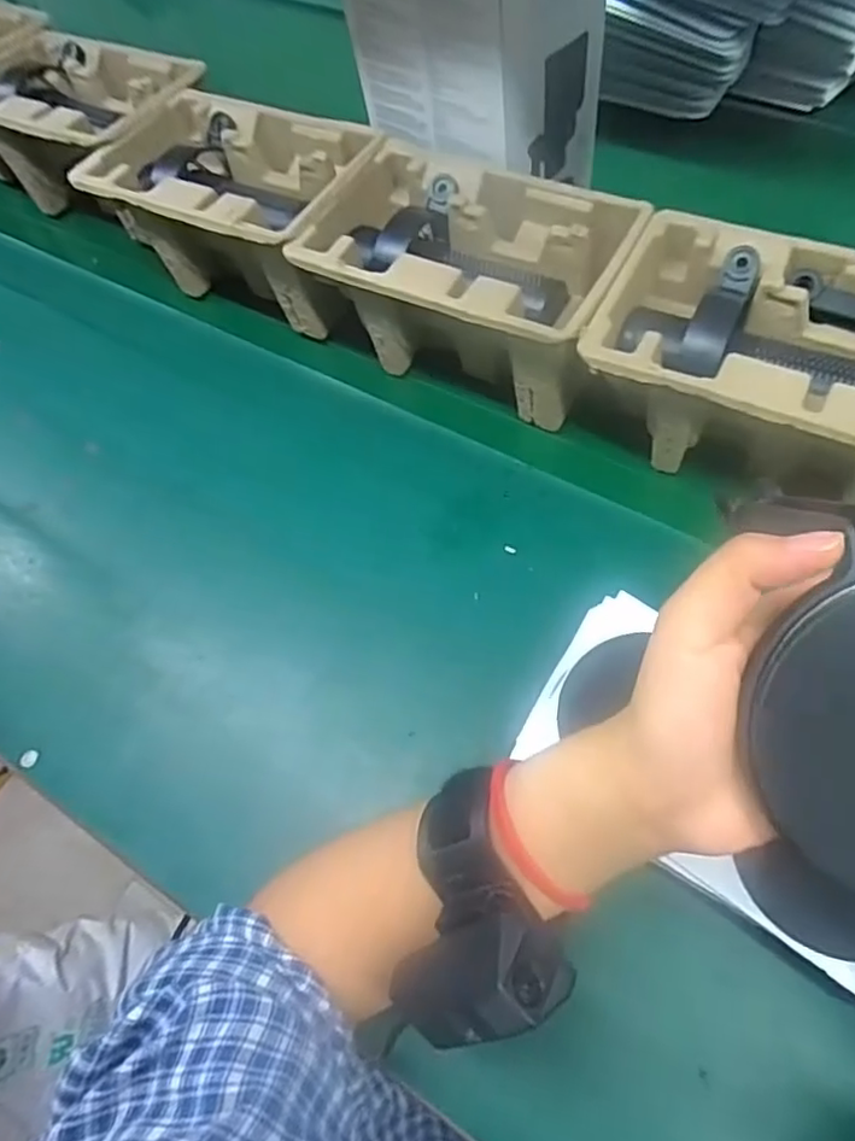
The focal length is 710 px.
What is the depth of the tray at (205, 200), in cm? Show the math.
Endpoints: (70, 181), (380, 134)
Actual span ≈ 27.2 cm
Span in pixels = sqrt((380 - 70)^2 + (181 - 134)^2) = 314 px
Depth = focal length * actual span / span in pixels = 710 * 27.2 / 314 = 61.5 cm
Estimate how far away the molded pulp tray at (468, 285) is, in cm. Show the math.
Endpoints: (284, 248), (577, 355)
Actual span ≈ 23.7 cm
Span in pixels = sqrt((577 - 284)^2 + (355 - 248)^2) = 312 px
Depth = focal length * actual span / span in pixels = 710 * 23.7 / 312 = 53.9 cm
